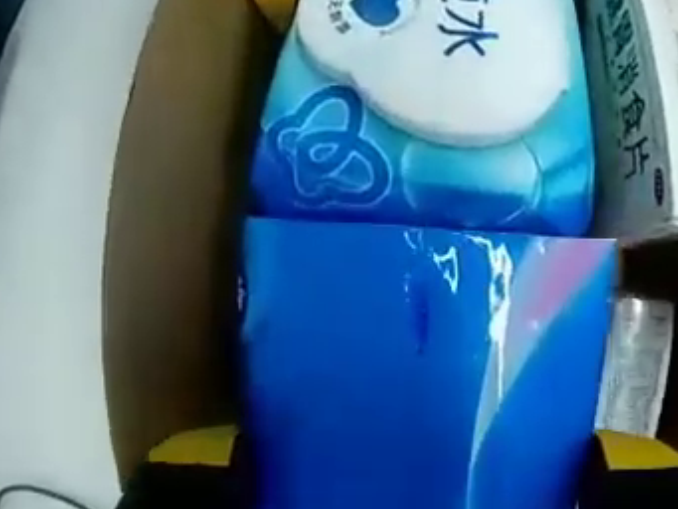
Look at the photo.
sensor-to-small white carton at 671,80 distance (millimeters): 73
the small white carton at 671,80 / the surface at 420,424 distance (millimeters): 104
the blue tissue pack at 420,430 depth from viewpoint (millimeters): 85
camera range to the shoe box at 164,259 (millimeters): 94
